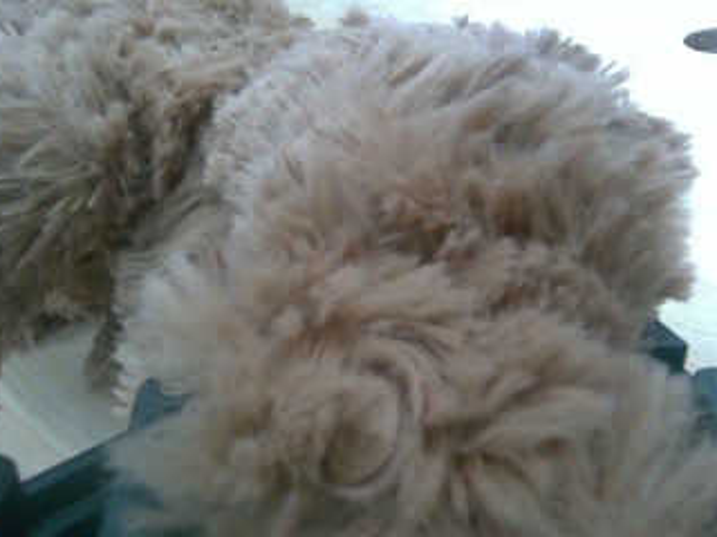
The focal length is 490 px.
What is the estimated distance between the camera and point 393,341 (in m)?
0.063

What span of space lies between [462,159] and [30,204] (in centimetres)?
9.1

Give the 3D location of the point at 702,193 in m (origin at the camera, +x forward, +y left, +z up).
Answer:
(0.203, -0.151, 0.033)

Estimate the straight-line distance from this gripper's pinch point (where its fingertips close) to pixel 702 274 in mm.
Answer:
126

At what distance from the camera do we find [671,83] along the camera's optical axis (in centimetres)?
27.9

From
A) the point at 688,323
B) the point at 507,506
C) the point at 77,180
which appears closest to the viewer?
the point at 507,506

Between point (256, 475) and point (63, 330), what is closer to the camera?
point (256, 475)

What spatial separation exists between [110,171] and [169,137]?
0.015 metres

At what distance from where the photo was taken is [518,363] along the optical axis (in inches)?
2.39

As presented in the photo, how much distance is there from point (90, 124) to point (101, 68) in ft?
0.047

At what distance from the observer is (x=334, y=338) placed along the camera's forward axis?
0.064 m

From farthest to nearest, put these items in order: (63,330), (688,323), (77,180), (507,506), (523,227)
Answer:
(63,330), (688,323), (77,180), (523,227), (507,506)

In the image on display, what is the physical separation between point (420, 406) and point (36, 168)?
0.097m

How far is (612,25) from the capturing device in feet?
1.191

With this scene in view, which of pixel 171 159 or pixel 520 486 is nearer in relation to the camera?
pixel 520 486

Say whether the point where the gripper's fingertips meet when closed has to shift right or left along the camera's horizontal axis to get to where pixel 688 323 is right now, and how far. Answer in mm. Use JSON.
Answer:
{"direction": "right", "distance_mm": 96}

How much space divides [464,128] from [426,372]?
0.132 feet

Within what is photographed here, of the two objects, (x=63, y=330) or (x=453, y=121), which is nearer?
(x=453, y=121)

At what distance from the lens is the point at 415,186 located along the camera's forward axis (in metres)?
0.073

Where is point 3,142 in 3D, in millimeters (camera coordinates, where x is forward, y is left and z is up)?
(106, 74, 27)

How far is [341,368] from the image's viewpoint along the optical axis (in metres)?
0.061

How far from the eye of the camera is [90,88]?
111mm

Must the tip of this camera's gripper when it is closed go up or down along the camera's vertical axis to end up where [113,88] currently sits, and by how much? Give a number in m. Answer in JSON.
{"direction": "up", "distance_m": 0.047}

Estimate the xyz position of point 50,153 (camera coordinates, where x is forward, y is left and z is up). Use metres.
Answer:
(0.107, 0.065, 0.025)

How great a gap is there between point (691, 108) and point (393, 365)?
0.282m

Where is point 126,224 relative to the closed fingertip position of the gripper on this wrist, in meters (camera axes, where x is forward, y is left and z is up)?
(0.003, 0.068, 0.016)

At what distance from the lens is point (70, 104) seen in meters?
0.110
